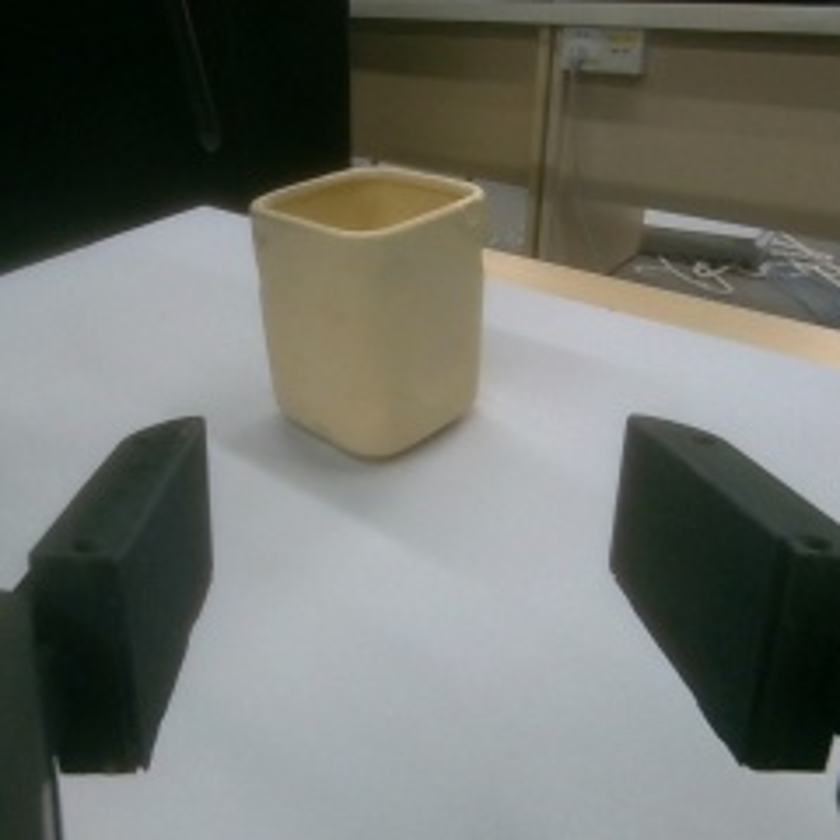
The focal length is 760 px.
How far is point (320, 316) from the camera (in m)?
0.32
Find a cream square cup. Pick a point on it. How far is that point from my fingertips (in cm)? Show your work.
Where the fingertips would meet: at (405, 464), depth ≈ 11.2 cm
Cream square cup: at (369, 236), depth ≈ 28.6 cm
Ahead = object depth - fingertip depth = 28.6 - 11.2 = 17.4 cm
Right of the fingertips ≈ 0.0 cm
Down from the fingertips ≈ -7.6 cm
Straight-line distance = √(ahead² + right² + down²) = √(17.4² + 0.0² + (-7.6)²) = 19.0 cm
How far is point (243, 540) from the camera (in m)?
0.31
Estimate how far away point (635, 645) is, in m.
0.25
